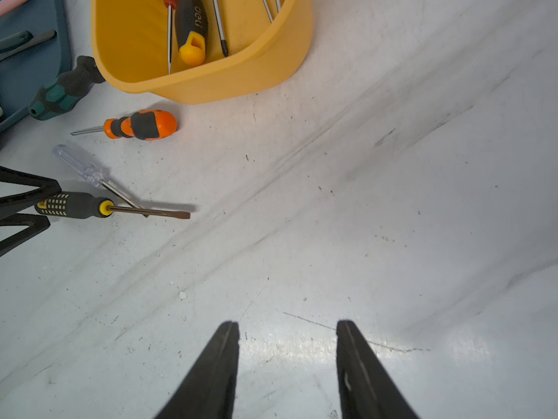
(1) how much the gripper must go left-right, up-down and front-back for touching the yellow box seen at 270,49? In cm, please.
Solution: left by 1.0 cm, up by 8.7 cm and forward by 10.0 cm
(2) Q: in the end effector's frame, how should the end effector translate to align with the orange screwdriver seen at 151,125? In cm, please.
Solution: left by 11.8 cm and up by 3.3 cm
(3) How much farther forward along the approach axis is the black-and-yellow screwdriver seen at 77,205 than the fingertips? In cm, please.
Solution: 15.6 cm
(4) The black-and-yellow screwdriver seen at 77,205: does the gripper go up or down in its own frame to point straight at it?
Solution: down
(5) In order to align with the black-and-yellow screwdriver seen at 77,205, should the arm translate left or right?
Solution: left
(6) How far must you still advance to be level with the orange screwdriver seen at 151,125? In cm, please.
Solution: 15.9 cm
